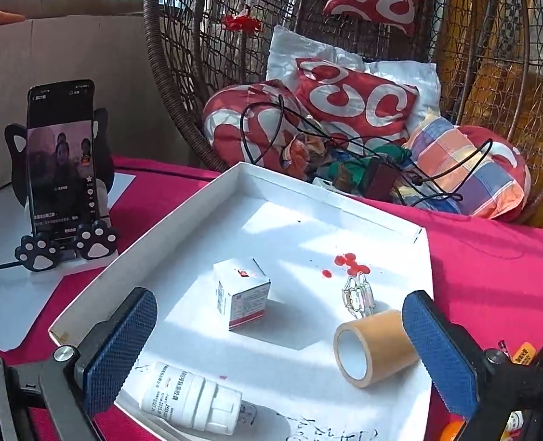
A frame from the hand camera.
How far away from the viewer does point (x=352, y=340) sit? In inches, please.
Measured from the camera, point (x=352, y=340) is 8.0 in away.
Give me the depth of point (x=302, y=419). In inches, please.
Along the camera's viewing axis, point (x=302, y=419) is 6.9 in out.
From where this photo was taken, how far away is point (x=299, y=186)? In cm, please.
Measured from the camera, point (x=299, y=186) is 36.5 cm away.
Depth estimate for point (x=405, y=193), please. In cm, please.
In camera coordinates, point (x=405, y=193) has a depth of 55.2 cm.
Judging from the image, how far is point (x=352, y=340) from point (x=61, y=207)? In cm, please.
The distance of point (x=352, y=340) from point (x=61, y=207) is about 27.5 cm.
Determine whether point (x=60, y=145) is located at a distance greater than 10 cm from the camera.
yes
